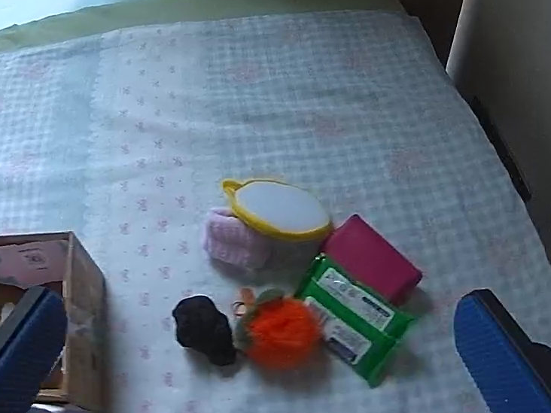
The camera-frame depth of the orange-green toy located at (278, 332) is 40.2 centimeters.
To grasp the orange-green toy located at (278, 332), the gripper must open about 8.0 centimeters.
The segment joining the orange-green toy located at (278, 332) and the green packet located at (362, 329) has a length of 8.1 centimeters.
